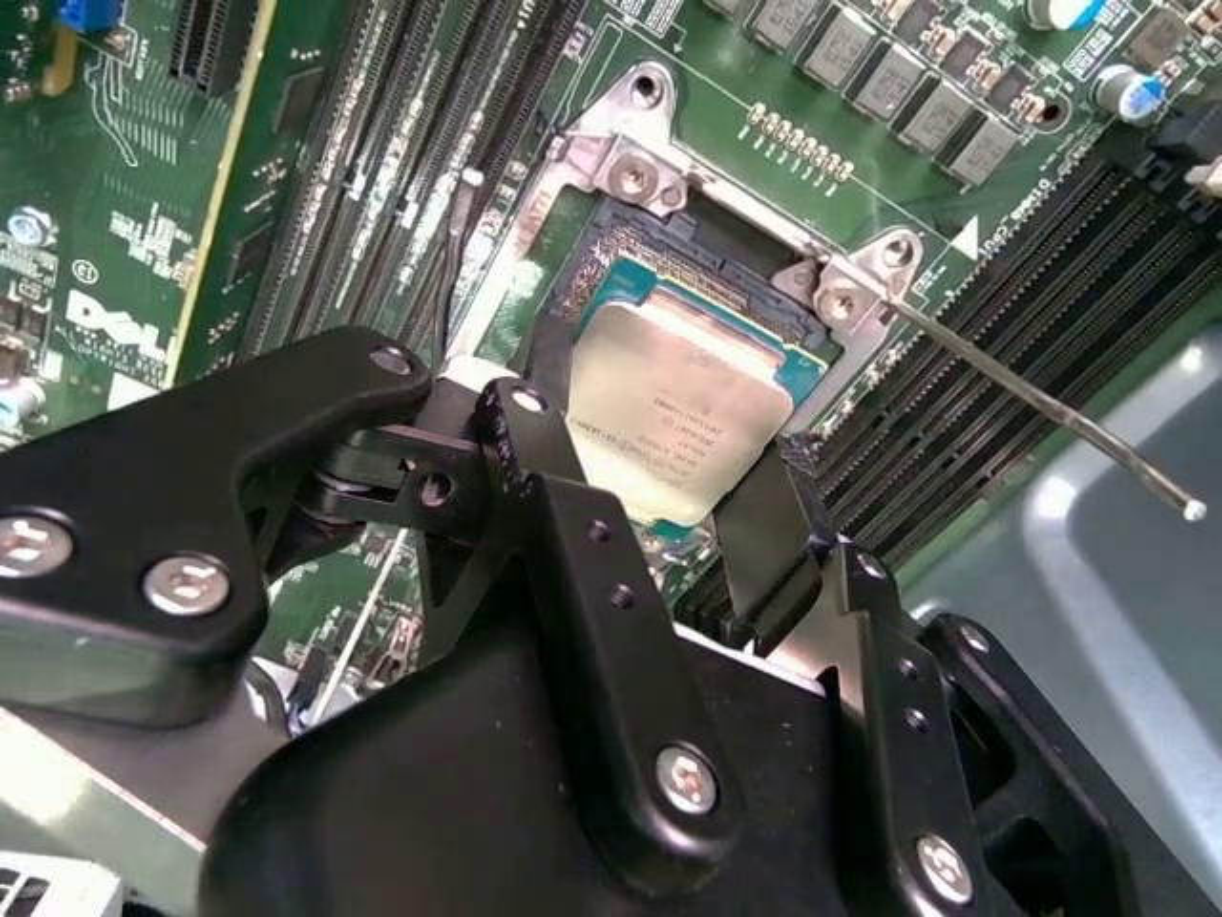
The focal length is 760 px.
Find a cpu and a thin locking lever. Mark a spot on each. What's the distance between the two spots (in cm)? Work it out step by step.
Cpu: at (673, 409), depth ≈ 14.4 cm
Thin locking lever: at (1032, 392), depth ≈ 10.6 cm
Difference in the image plane ≈ 4.7 cm
Depth difference = 14.4 − 10.6 = 3.8 cm
Straight-line distance = √(difference in the image plane² + depth difference²) = √(4.7² + 3.8²) = 6.0 cm
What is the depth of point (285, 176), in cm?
13.2
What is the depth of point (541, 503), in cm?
8.7
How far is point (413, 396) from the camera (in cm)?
10.2
